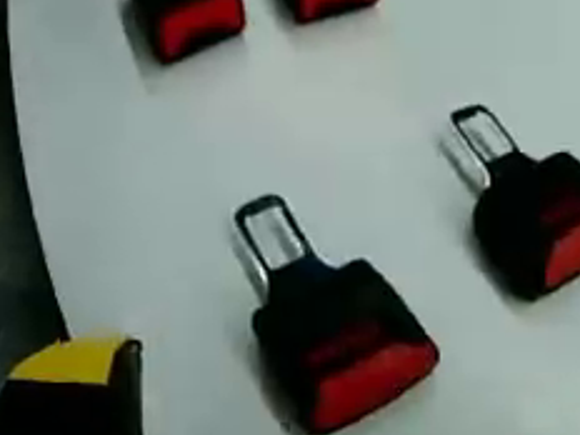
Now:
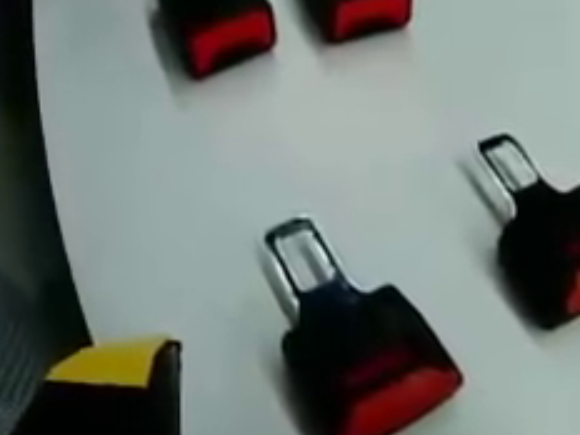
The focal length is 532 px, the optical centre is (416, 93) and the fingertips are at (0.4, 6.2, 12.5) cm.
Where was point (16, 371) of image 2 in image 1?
out of view
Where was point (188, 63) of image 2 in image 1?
[157, 48]
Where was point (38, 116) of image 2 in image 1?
[12, 109]
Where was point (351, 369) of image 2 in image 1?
[321, 346]
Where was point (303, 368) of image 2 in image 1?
[273, 347]
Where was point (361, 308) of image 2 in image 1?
[332, 284]
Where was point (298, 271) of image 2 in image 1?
[268, 248]
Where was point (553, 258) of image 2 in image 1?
[531, 229]
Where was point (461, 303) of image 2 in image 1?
[436, 277]
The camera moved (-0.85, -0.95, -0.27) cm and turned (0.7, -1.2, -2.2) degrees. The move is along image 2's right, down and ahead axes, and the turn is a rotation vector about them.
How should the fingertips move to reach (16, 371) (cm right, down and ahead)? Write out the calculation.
Same point in image 1: out of view, so can't triangulate
Estimated depth: about 13.3 cm
Right of the camera: about -14.6 cm
Down from the camera: about 10.2 cm
From the fingertips = (right, down, depth) - fingertips = (-14.6, 10.2, 13.3) - (0.4, 6.2, 12.5) = (-15.0, 4.0, 0.8) cm
Would closing now pinch that exact spot? no
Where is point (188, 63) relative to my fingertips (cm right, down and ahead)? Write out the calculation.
Same point in image 1: (157, 48)
Lens distortion: too large to triangulate
Estimated depth: about 25.8 cm
Right of the camera: about -11.8 cm
Down from the camera: about -1.5 cm
From the fingertips = (right, down, depth) - fingertips = (-11.8, -1.5, 25.8) - (0.4, 6.2, 12.5) = (-12.2, -7.7, 13.3) cm
Would closing now pinch that exact spot? no
